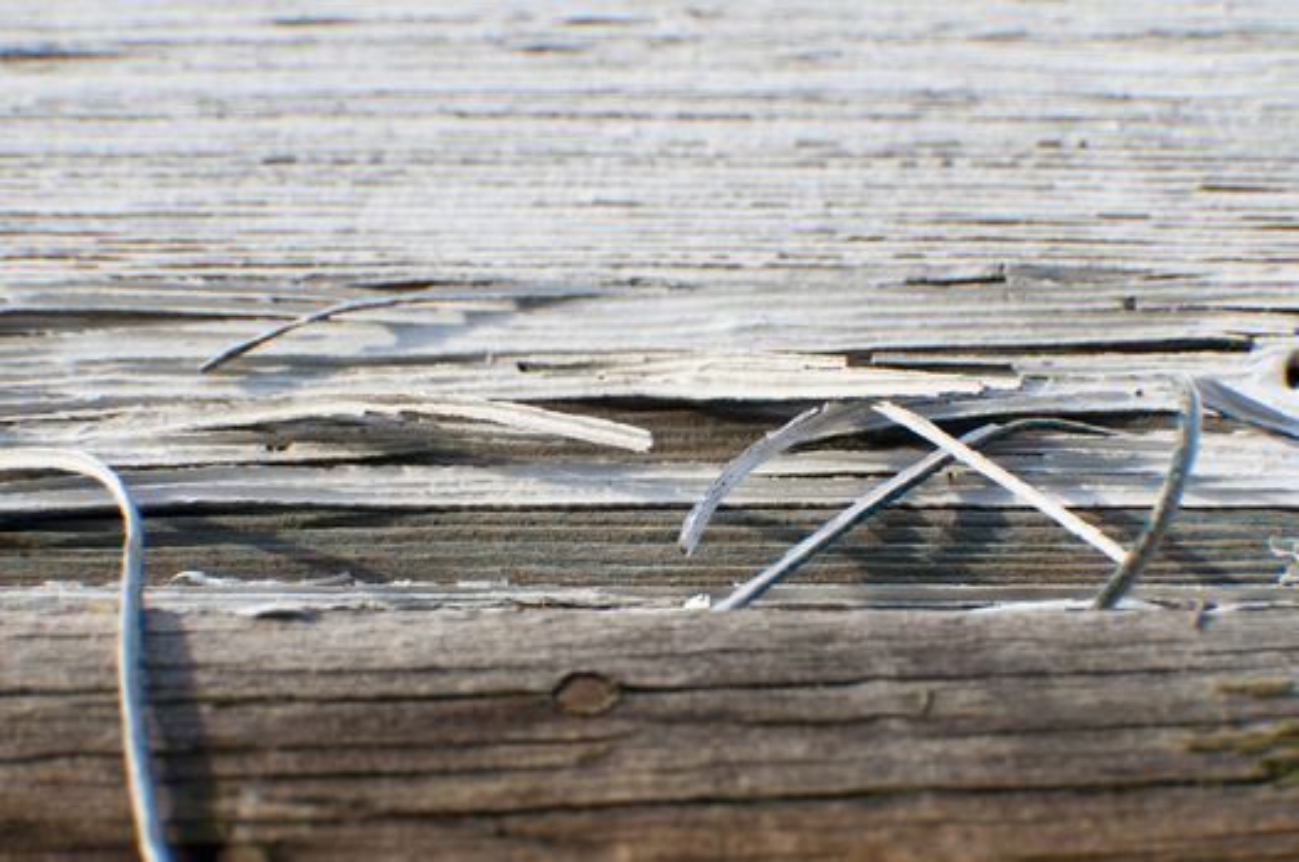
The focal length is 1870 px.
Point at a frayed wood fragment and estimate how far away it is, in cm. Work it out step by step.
Pixel: (876, 503)
Edge pixels: (713, 607), (1103, 429)
Size in the image = √((1103 - 713)² + (607 - 429)²) = 429 px
Actual size ≈ 4.5 cm
Depth = focal length × actual size / size in the image = 1870 × 4.5 / 429 = 19.6 cm
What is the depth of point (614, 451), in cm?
21.5
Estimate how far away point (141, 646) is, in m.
0.163
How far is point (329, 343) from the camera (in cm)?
23.9
